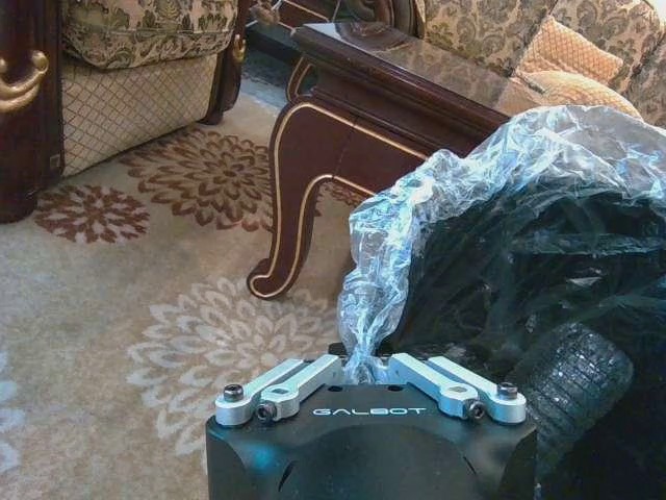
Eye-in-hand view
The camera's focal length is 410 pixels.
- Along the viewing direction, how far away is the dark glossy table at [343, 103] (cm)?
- 61.7 cm or so.
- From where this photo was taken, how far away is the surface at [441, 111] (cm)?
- That's 56.6 cm.
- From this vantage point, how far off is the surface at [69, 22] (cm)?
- The depth is 68.8 cm.
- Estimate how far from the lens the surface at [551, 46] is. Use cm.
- Roughly 191.8 cm.
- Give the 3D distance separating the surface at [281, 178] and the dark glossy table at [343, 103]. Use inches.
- 6.7 in or so.
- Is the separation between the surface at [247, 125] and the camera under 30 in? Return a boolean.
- false
